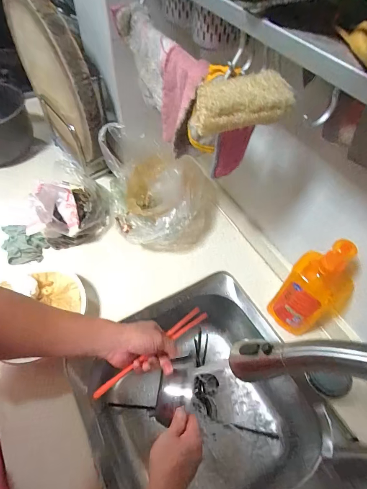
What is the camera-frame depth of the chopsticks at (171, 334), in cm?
51.3
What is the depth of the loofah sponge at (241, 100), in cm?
32.7
